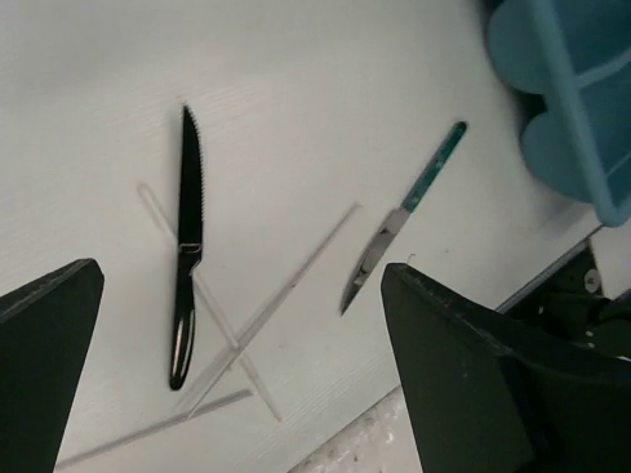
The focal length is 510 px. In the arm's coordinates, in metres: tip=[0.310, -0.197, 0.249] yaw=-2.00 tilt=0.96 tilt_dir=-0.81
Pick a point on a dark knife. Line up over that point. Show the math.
Dark knife: at (186, 251)
Spot straight below the gripper: (98, 230)
Error right in the image: about 0.063 m
Error up in the image: about -0.016 m
Image right, in the arm's axes = (cos(yaw), sin(yaw)) = (cos(-2.00), sin(-2.00)) = (-0.416, -0.909)
Image up, in the arm's axes = (-sin(yaw), cos(yaw)) = (0.909, -0.416)
Move = error right * image right + error up * image up = 0.063 * (-0.416, -0.909) + (-0.016) * (0.909, -0.416) = (-0.041, -0.051) m
Target = tip + move = (0.310, -0.197) + (-0.041, -0.051) = (0.269, -0.248) m
Distance to move = sqrt((-0.041)^2 + (-0.051)^2) = 0.065 m
Lined up to begin with (within 0.02 m)? 0.065 >= 0.02, so no
